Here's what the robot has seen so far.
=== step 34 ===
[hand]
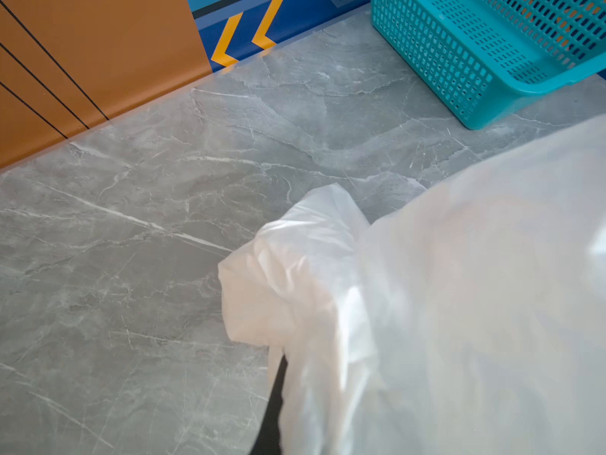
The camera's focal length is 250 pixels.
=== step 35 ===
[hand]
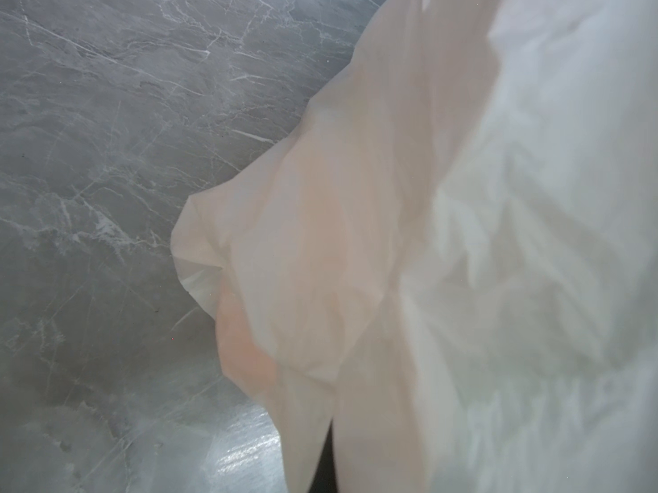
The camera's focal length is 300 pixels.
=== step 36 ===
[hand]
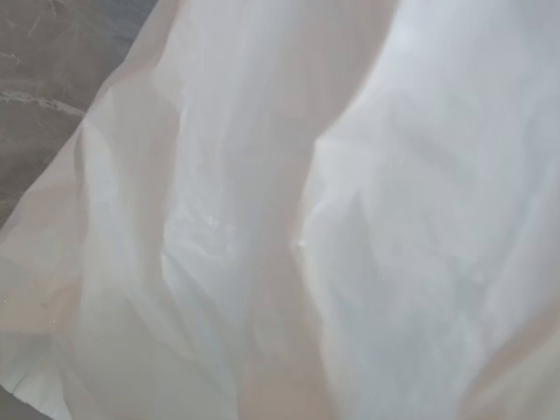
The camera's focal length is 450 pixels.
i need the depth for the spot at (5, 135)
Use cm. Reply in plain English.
Maybe 24.4cm.
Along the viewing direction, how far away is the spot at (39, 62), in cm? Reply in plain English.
Maybe 26.6cm.
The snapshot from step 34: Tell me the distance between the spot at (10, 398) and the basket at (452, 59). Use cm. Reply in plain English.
~65.9cm
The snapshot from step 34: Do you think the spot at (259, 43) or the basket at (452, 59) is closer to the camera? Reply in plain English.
Going with the basket at (452, 59).
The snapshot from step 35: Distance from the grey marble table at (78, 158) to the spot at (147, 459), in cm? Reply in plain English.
approx 20.3cm
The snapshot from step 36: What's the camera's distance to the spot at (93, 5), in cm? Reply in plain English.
I'd estimate 29.2cm.
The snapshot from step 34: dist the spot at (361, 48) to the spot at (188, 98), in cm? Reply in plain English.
About 31.9cm apart.
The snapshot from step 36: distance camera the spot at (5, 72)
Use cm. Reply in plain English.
That's 25.7cm.
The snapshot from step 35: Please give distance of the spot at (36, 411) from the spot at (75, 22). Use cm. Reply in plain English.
Just about 26.3cm.
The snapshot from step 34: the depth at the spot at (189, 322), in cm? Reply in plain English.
It's about 30.4cm away.
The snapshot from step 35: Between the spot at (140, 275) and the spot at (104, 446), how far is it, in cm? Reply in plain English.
Around 10.5cm, point to point.
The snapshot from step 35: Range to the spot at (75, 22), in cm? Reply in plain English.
The spot at (75, 22) sits about 24.5cm away.
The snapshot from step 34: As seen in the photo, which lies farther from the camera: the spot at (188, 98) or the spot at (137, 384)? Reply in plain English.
It's the spot at (188, 98).
